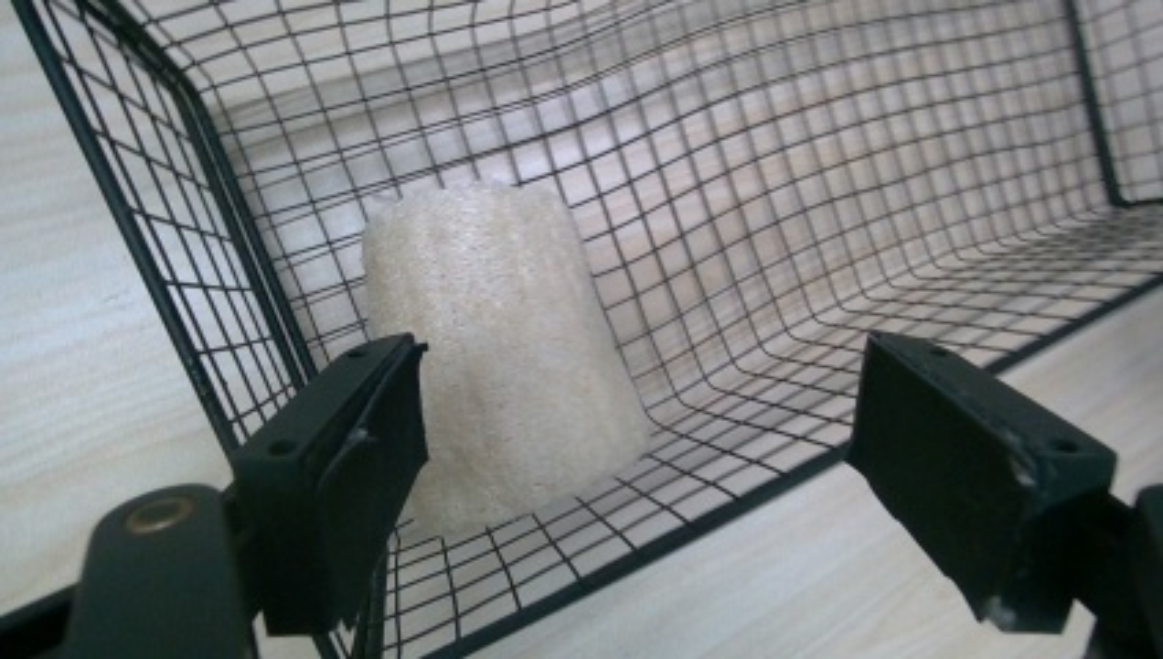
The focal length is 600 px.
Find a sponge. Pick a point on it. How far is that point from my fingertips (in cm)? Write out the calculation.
Where the fingertips would meet: pixel (632, 369), depth: about 11.4 cm
Sponge: pixel (473, 259), depth: about 13.4 cm
Ahead = object depth - fingertip depth = 13.4 - 11.4 = 2.0 cm
Right of the fingertips: about -3.4 cm
Down from the fingertips: about -2.3 cm
Distance = sqrt(ahead^2 + right^2 + down^2) = sqrt(2.0^2 + (-3.4)^2 + (-2.3)^2) = 4.6 cm
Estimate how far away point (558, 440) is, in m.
0.132
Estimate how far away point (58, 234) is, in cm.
16.0
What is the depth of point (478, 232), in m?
0.135
